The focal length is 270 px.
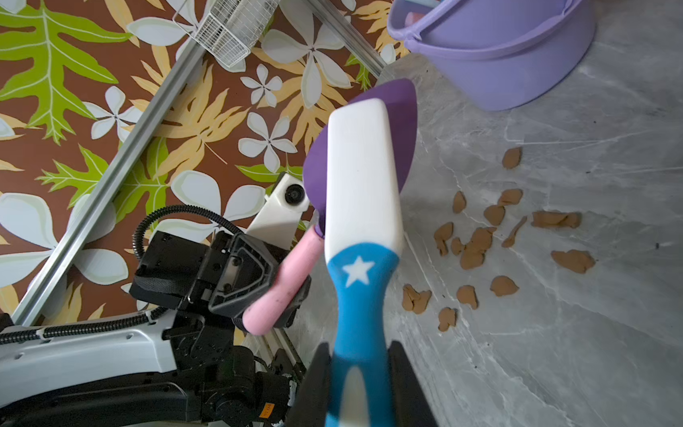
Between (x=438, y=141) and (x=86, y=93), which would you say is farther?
(x=86, y=93)

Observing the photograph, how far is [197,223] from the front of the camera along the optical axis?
25.70 inches

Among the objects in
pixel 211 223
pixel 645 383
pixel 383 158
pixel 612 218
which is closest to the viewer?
pixel 383 158

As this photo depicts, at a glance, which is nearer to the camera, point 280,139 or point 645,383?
point 645,383

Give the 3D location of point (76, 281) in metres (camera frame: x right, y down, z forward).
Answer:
(-0.516, 0.123, 0.562)

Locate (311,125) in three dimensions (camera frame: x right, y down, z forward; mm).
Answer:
(-81, -232, 762)

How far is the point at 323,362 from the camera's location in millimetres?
85

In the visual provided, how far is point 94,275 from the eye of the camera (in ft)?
1.88

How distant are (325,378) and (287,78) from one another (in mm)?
752

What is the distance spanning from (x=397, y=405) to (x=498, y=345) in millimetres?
242

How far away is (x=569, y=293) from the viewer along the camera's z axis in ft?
0.75

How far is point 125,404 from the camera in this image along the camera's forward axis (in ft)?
1.08

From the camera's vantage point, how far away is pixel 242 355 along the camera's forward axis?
0.43 m

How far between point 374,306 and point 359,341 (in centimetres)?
1.2

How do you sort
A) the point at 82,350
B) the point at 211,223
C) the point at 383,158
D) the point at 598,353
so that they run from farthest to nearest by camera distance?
the point at 211,223, the point at 82,350, the point at 598,353, the point at 383,158

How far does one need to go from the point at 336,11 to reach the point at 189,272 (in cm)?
73.0

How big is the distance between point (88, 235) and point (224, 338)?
42.1 centimetres

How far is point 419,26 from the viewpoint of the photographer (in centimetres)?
27.1

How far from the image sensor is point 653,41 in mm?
250

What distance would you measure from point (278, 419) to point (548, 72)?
58.7cm

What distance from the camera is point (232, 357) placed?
420 mm

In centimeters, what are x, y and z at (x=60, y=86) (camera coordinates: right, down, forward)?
(-51.3, -21.7, 51.6)

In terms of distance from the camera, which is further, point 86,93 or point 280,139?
point 280,139
